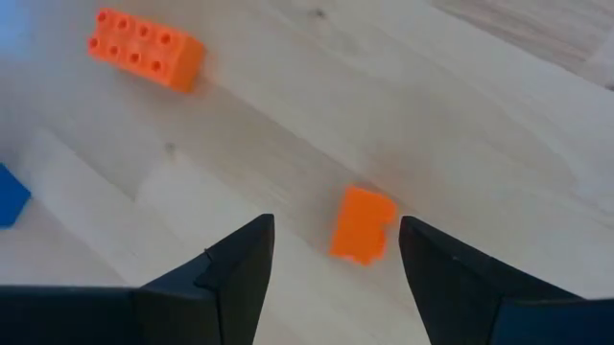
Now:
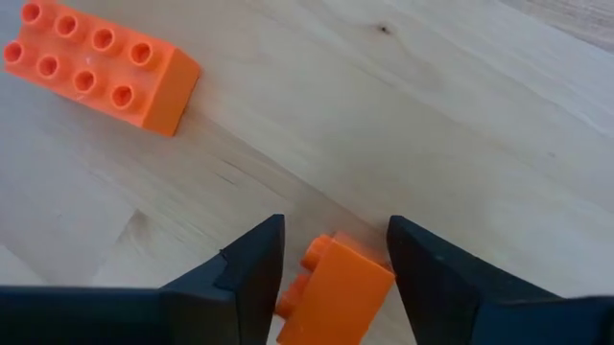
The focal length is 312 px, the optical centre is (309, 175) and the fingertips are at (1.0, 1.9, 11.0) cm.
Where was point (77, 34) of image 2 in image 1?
[128, 30]
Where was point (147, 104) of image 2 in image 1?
[171, 72]
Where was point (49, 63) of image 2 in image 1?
[114, 49]
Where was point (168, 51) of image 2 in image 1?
[182, 39]
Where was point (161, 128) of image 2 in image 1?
[181, 88]
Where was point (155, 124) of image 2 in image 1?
[177, 84]
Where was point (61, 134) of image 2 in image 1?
[119, 93]
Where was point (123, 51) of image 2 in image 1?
[155, 40]
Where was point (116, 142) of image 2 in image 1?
[153, 97]
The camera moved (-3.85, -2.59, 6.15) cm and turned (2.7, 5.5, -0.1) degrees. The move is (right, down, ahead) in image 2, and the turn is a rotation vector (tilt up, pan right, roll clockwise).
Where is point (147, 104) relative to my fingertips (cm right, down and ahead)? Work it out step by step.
In image 1: (171, 72)
Lens distortion: small, but there's too little parallax to triangulate reliably
Depth by eye ≈ 10.3 cm
Right of the camera = (x − centre x) × depth / focal length = (147 − 309) × 10.3 / 312 = -5.3 cm
Down from the camera = (y − centre y) × depth / focal length = (104 − 175) × 10.3 / 312 = -2.3 cm
From the fingertips = (right, down, depth) − fingertips = (-5.3, -2.3, 10.3) − (1.0, 1.9, 11.0) = (-6.3, -4.2, -0.7) cm
If I closed now, would that point be between the fingertips? no
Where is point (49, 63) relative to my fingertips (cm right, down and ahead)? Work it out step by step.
In image 1: (114, 49)
Lens distortion: small
With the camera's turn undone = (114, 49) rotated by (-2.7, -5.5, 0.1) degrees = (74, 58)
Disparity in x = 74 − 49 = 25 px
Pixels from centre = 74 − 309 = -235 px
Depth = (focal length × move right − pixels from centre × move ahead) / disparity = (312 × (-3.85) − (-235) × 6.15) / 25 = (-1201.2 − (-1445.25)) / 25 = 244.05 / 25 = 9.8 cm
Right of the camera ≈ -8.3 cm
Down from the camera ≈ -3.6 cm
From the fingertips = (right, down, depth) − fingertips = (-8.3, -3.6, 9.8) − (1.0, 1.9, 11.0) = (-9.3, -5.5, -1.2) cm
If I closed now, would that point be between the fingertips? no
